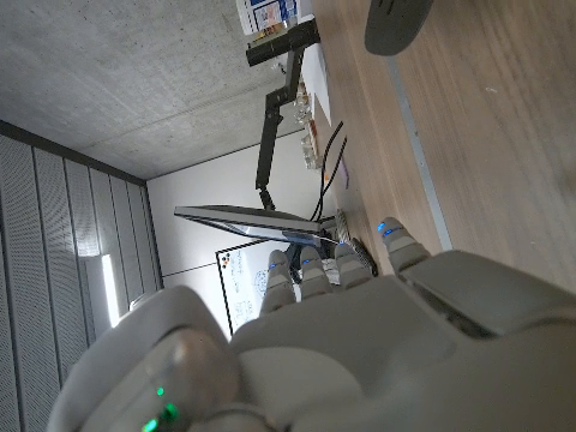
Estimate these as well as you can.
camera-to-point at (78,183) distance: 1.6 m
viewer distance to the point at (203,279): 2.3 m
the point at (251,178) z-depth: 2.4 m
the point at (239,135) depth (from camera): 2.1 m
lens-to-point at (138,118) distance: 1.5 m
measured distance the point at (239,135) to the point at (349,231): 1.4 m
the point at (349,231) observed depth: 1.0 m
